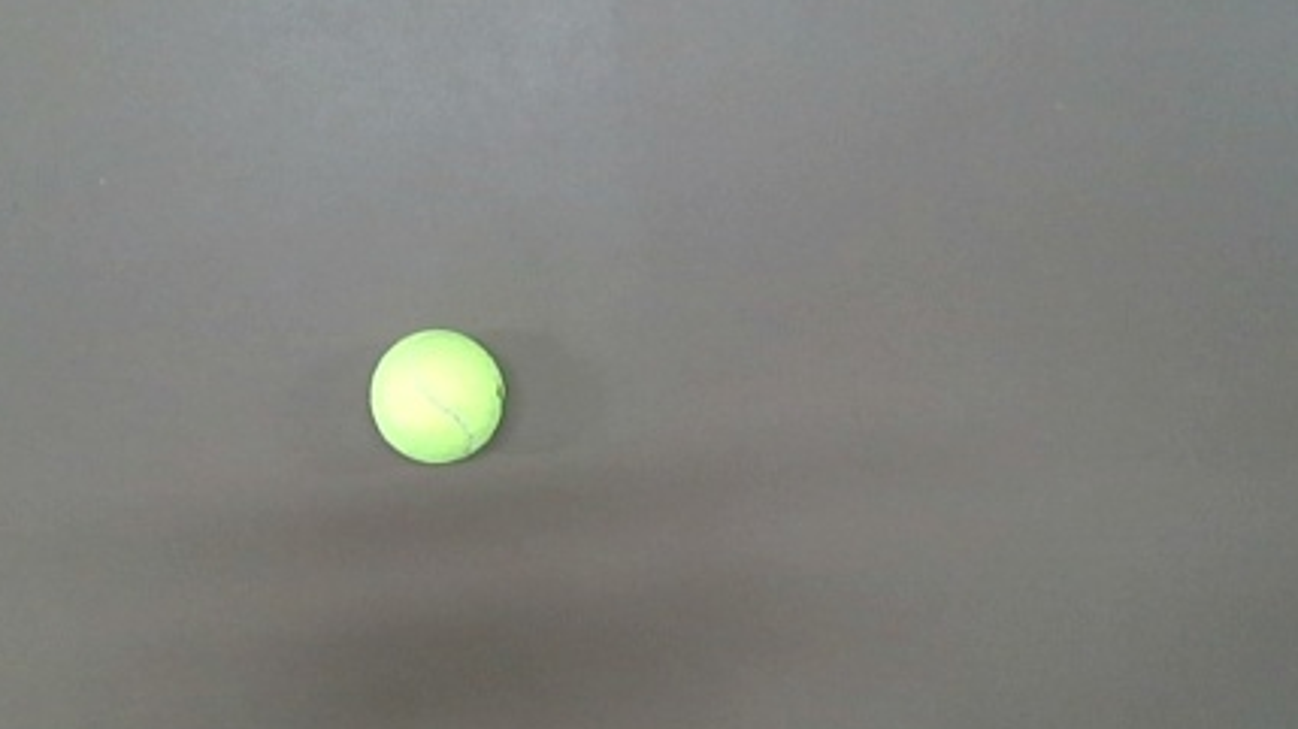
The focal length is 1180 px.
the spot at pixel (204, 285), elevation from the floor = 0 cm
